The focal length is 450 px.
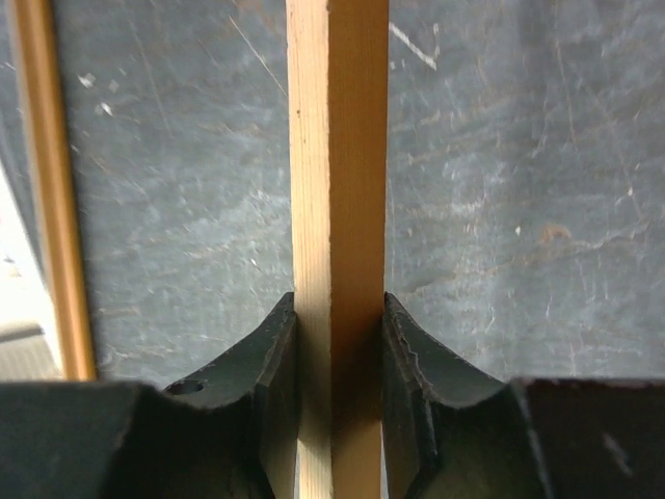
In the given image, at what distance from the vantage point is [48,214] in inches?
14.06

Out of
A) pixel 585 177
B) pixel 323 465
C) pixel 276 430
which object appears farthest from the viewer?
pixel 585 177

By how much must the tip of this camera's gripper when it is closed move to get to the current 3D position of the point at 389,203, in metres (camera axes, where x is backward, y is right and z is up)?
(-0.164, 0.037, 0.050)

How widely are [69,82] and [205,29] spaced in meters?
0.12

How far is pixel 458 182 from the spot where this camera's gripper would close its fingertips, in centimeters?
18.4

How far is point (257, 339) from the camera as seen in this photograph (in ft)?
0.33

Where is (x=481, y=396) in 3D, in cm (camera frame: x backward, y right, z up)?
(-6.7, 2.3, -2.2)

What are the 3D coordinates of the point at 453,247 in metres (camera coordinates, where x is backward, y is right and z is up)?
(-0.311, 0.085, 0.001)

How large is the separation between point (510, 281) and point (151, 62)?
0.981 feet

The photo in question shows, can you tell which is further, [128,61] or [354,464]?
[128,61]

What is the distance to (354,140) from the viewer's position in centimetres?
10.6

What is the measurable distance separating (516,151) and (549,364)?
152 millimetres

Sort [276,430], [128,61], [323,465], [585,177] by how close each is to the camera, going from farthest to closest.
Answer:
[128,61] → [585,177] → [323,465] → [276,430]

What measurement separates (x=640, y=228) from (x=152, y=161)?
13.58 inches

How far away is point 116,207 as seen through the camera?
35.4 centimetres

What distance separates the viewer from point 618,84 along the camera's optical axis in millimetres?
272

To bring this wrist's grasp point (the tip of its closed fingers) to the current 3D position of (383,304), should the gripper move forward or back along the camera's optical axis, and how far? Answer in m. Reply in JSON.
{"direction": "back", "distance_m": 0.027}

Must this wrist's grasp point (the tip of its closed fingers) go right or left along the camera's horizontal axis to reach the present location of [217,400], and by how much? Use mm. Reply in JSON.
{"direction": "left", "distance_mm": 19}

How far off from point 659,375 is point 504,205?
161mm

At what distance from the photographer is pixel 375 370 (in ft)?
0.40

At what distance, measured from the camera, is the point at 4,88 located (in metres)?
0.35

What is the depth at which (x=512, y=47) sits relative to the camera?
0.916ft

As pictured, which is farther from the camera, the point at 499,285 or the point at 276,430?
the point at 499,285

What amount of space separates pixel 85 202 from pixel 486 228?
12.04 inches

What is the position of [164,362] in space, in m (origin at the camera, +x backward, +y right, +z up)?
(-0.373, -0.138, -0.093)

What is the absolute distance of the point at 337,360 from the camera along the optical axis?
0.12 m

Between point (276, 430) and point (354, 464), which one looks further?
point (354, 464)
